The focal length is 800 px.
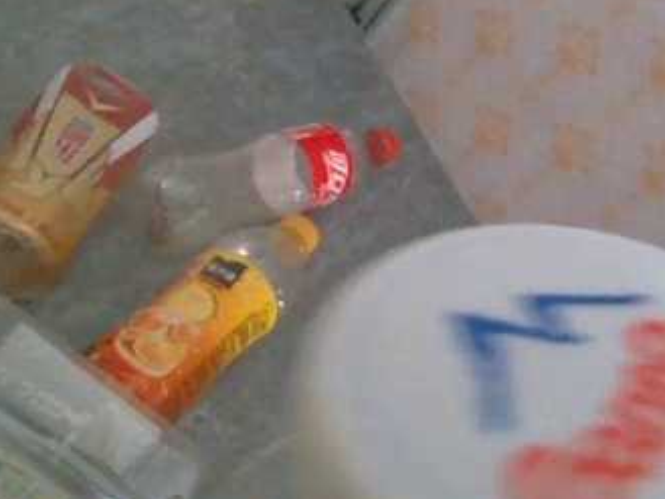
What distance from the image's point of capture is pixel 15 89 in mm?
551

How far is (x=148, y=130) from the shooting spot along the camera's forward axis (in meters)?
0.515

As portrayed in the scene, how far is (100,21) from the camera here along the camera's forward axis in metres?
0.626

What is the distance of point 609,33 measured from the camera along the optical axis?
67.9 cm

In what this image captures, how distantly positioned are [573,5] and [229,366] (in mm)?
447

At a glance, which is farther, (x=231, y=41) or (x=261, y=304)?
(x=231, y=41)

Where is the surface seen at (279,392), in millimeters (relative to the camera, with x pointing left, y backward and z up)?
(33, -533, -94)

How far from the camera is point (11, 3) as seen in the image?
23.21 inches

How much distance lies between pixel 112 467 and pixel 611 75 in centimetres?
53.5

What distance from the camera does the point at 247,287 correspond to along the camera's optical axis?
482mm

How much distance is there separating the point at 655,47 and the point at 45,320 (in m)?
0.518

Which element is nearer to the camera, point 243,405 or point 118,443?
point 118,443

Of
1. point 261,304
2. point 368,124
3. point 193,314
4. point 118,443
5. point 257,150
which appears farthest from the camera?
point 368,124

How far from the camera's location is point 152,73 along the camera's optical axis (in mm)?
626

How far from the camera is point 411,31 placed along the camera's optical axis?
84.2cm

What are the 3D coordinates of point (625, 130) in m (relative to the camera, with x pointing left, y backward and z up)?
(-0.262, -0.684, 0.107)

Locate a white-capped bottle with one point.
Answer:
(585, 439)

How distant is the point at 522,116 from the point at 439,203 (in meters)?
0.126
